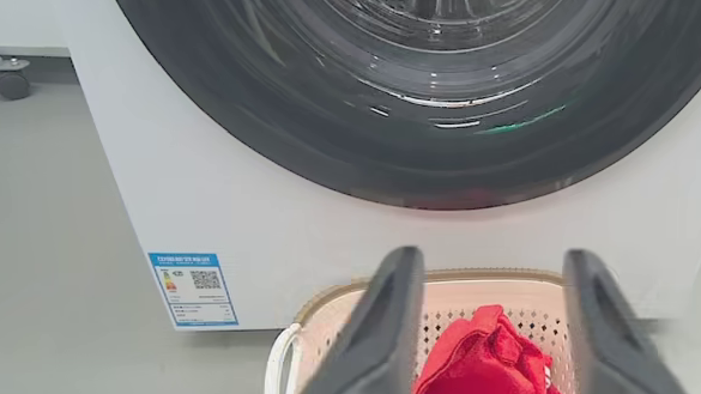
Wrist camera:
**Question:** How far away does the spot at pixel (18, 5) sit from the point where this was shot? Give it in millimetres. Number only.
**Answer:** 1188

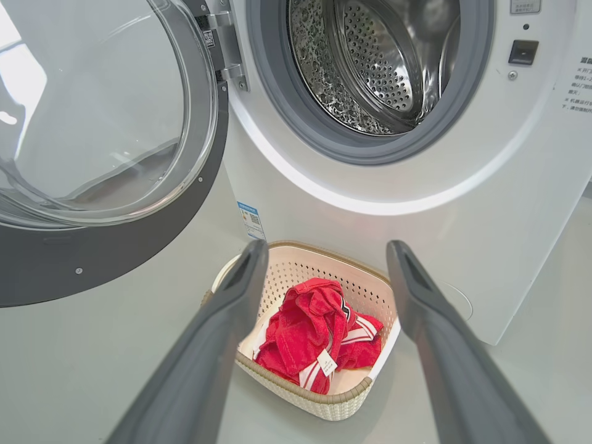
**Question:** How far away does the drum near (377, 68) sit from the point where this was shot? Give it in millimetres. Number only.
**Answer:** 708

